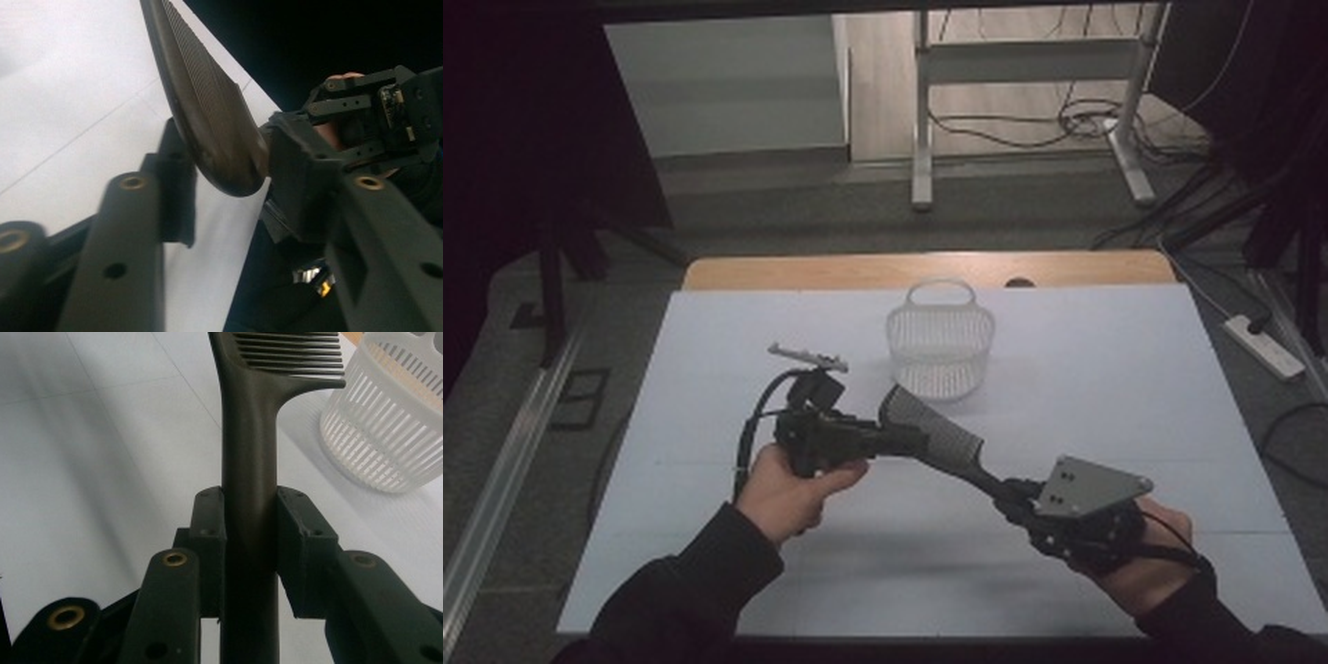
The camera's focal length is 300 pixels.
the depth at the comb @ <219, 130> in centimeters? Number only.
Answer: 10.2
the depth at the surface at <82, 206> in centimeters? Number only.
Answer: 22.4
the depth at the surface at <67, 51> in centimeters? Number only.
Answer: 27.8
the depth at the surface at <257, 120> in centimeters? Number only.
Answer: 46.8
